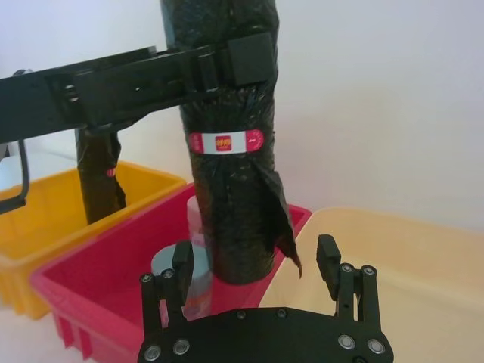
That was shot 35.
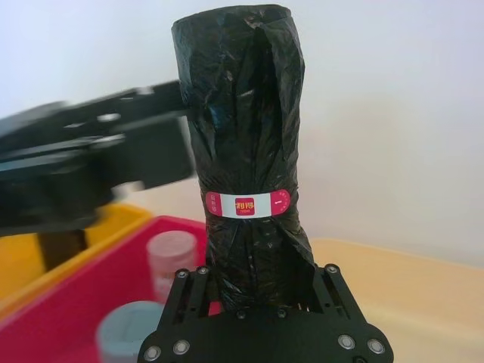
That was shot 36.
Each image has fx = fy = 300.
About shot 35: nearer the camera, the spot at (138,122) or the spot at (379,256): The spot at (379,256)
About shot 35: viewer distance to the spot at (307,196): 47.3 cm
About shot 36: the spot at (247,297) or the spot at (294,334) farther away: The spot at (247,297)
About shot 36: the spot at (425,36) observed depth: 30.0 cm
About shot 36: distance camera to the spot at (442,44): 29.9 cm
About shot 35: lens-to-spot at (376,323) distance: 12.3 cm
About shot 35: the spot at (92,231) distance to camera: 30.7 cm
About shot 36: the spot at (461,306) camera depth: 30.9 cm
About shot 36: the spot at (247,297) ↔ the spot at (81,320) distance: 23.8 cm
